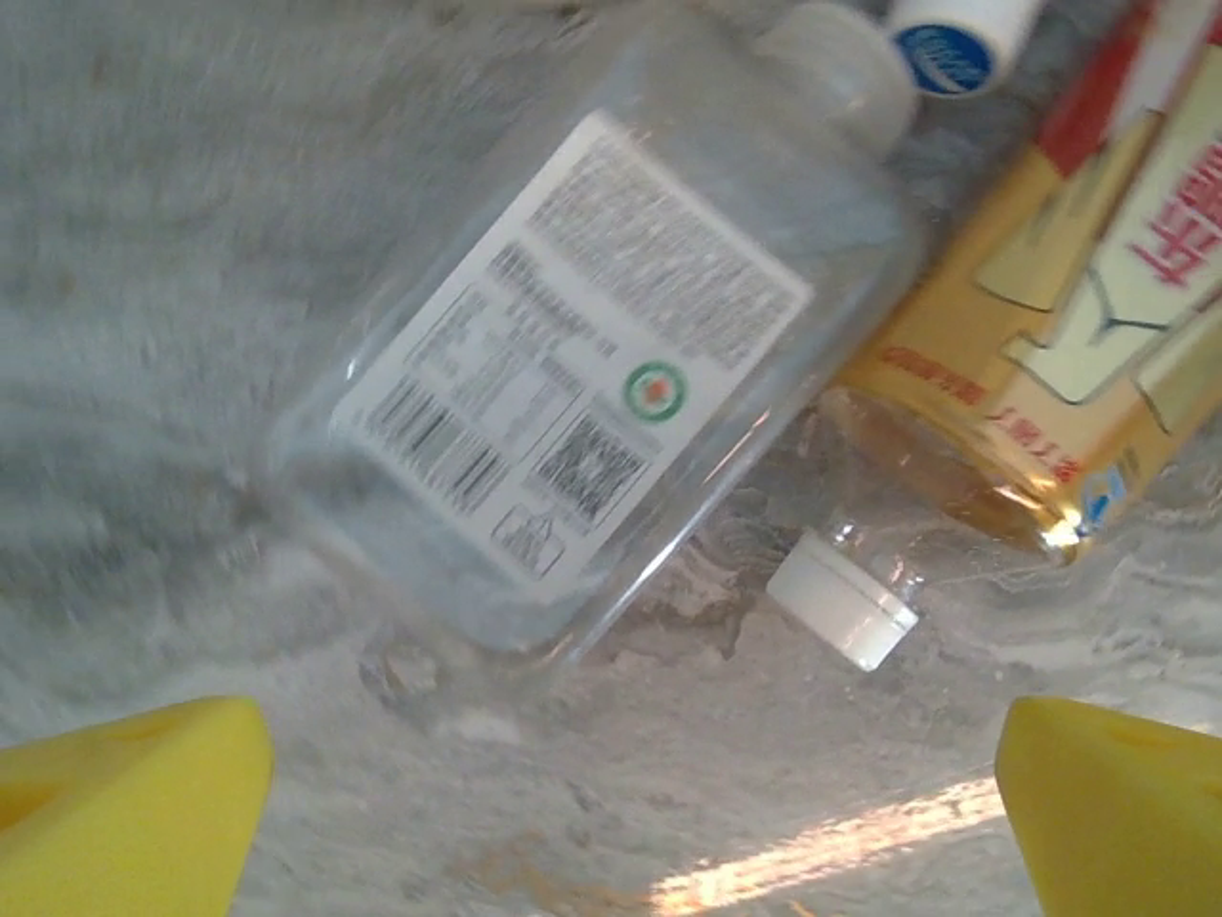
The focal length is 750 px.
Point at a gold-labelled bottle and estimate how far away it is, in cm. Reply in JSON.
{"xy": [1070, 362], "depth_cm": 13.8}
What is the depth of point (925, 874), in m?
0.198
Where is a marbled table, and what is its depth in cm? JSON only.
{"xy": [172, 285], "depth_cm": 20.8}
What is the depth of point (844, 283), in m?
0.158
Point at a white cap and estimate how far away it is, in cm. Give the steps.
Location: (844, 597)
Endpoints: (785, 559), (895, 646)
Span in pixels = sqrt((895 - 785)^2 + (646 - 559)^2) = 140 px
Actual span ≈ 2.9 cm
Depth = focal length * actual span / span in pixels = 750 * 2.9 / 140 = 15.5 cm
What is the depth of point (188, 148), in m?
0.209
